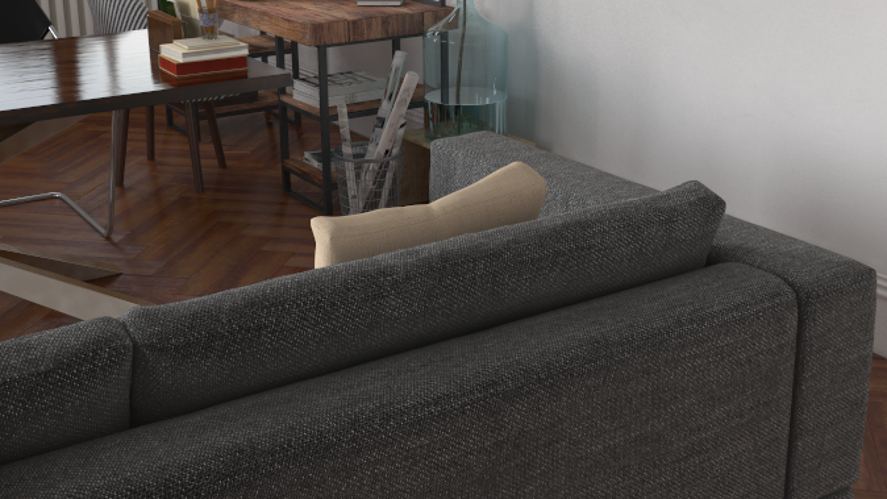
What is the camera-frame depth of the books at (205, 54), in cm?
340.4
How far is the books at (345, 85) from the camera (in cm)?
456.3
